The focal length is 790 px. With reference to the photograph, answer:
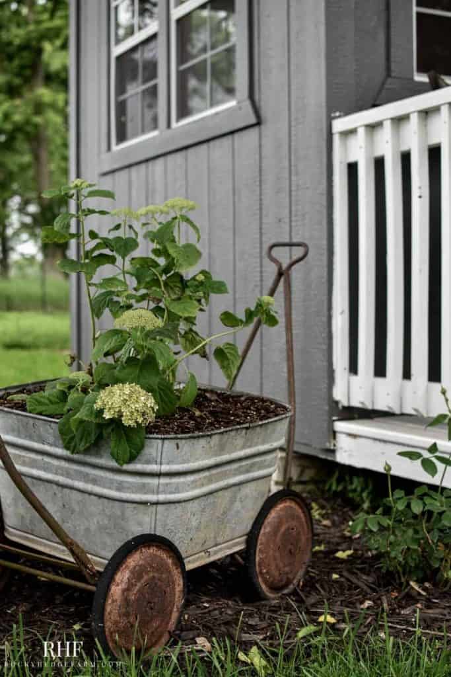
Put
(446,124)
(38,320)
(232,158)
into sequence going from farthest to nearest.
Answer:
1. (38,320)
2. (232,158)
3. (446,124)

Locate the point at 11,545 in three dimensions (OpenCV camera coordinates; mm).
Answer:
(-653, 630, 2402)

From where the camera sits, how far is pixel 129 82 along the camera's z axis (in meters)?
5.00

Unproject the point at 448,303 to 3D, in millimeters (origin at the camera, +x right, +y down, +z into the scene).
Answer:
(765, -121, 2699)

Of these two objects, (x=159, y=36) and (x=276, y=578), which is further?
(x=159, y=36)

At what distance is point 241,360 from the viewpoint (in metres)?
2.42

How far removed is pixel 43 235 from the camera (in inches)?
89.9

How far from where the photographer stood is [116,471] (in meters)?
1.91

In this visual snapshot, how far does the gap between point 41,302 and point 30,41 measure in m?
6.02

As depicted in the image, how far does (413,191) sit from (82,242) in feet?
4.09

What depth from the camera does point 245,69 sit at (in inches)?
142

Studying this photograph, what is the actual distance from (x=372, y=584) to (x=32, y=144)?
60.0 feet

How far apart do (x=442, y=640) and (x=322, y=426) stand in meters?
1.20

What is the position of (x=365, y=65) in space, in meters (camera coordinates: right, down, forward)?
(0.57, -1.11, 3.19)

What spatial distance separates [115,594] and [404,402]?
1446mm

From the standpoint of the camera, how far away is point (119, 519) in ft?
6.38

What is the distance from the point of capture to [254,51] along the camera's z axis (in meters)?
3.58

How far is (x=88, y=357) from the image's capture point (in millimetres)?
5273

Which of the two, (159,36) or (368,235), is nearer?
(368,235)

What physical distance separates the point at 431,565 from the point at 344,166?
153 cm

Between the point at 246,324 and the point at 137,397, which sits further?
the point at 246,324

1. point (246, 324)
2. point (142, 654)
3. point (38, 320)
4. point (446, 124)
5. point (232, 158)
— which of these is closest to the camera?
point (142, 654)

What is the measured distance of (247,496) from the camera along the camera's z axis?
222 centimetres
